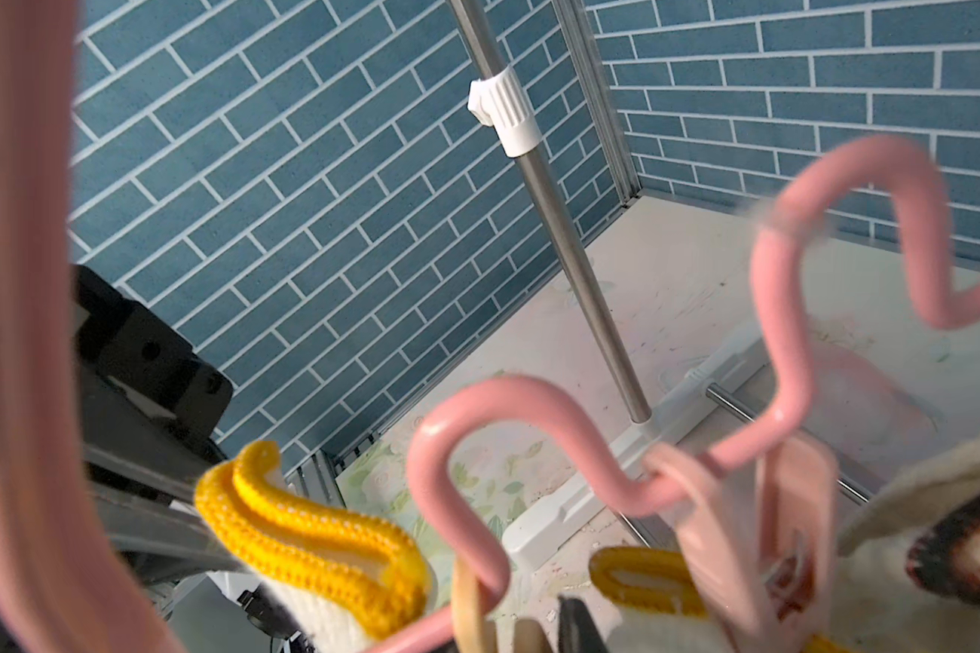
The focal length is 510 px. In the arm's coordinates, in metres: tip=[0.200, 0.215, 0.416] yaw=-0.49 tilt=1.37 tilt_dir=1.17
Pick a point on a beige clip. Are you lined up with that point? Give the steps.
Beige clip: at (470, 614)
Where the gripper would land if lowered straight down: (503, 620)
Offset right in the image ~ 0.002 m
Offset up in the image ~ -0.007 m
Image right, in the arm's axes = (cos(yaw), sin(yaw)) = (cos(-0.49), sin(-0.49)) = (0.882, -0.471)
Image up, in the arm's axes = (-sin(yaw), cos(yaw)) = (0.471, 0.882)
Move = offset right * image right + offset up * image up = 0.002 * (0.882, -0.471) + (-0.007) * (0.471, 0.882) = (-0.002, -0.007) m
New position = tip + move = (0.200, 0.215) + (-0.002, -0.007) = (0.198, 0.208) m
Distance to move = sqrt((-0.002)**2 + (-0.007)**2) = 0.007 m
Lined up (within 0.02 m)? 0.007 < 0.02, so yes
